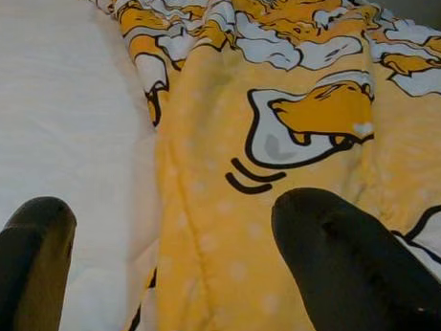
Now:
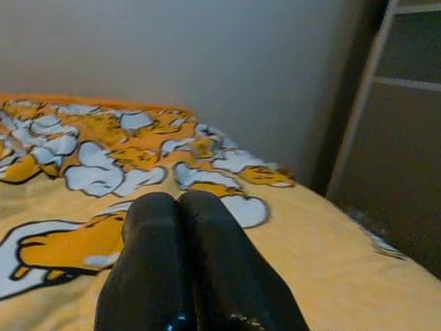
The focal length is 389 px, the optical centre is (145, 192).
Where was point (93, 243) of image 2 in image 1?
[345, 111]
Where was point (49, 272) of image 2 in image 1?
[331, 137]
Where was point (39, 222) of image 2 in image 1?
[260, 90]
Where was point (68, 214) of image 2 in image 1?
[279, 85]
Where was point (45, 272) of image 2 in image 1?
[327, 137]
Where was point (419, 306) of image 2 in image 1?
out of view
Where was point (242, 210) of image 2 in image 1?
out of view
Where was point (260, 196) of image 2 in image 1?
out of view
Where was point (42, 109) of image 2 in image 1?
out of view
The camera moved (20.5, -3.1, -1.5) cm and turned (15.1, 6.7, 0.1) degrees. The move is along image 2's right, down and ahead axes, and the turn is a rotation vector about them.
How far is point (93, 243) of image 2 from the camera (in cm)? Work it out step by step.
In image 1: (345, 111)
Lens distortion: small
Without the rotation = (345, 111) rotated by (-15.1, -6.7, -0.1) degrees = (287, 216)
Disparity in x = 287 - 93 = 194 px
Pixels from centre = 287 - 145 = 142 px
Depth = (focal length · move right - pixels from centre · move ahead) / disparity = (389 · 20.5 - 142 · (-1.5)) / 194 = (7974.5 - (-213)) / 194 = 8187.5 / 194 = 42.2 cm
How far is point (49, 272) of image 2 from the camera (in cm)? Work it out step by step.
In image 1: (331, 137)
Lens distortion: small
Without the rotation = (331, 137) rotated by (-15.1, -6.7, -0.1) degrees = (277, 240)
Disparity in x = 277 - 49 = 228 px
Pixels from centre = 277 - 145 = 132 px
Depth = (focal length · move right - pixels from centre · move ahead) / disparity = (389 · 20.5 - 132 · (-1.5)) / 228 = (7974.5 - (-198)) / 228 = 8172.5 / 228 = 35.8 cm
